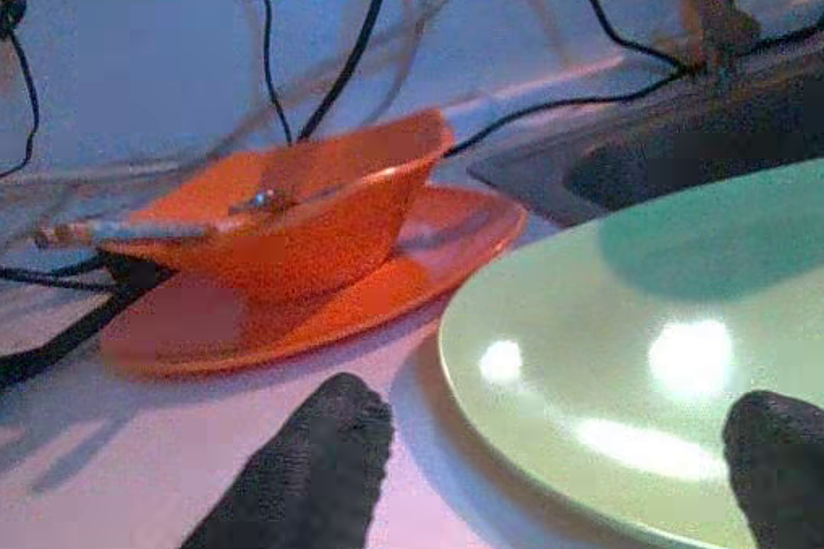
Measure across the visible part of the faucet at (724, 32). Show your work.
Physical size ≈ 5.0 cm
Edges: (702, 37), (759, 25)
Size in pixels = √((759 - 702)² + (37 - 25)²) = 58 px
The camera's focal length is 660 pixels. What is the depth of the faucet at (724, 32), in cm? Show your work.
Depth = focal length × physical size / size in pixels = 660 × 5.0 / 58 = 56.9 cm
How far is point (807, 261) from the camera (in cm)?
25.3
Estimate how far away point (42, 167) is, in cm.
47.0
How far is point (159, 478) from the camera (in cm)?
23.7
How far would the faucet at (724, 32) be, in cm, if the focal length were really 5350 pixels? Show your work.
Depth = focal length × physical size / size in pixels = 5350 × 5.0 / 58 = 461.2 cm
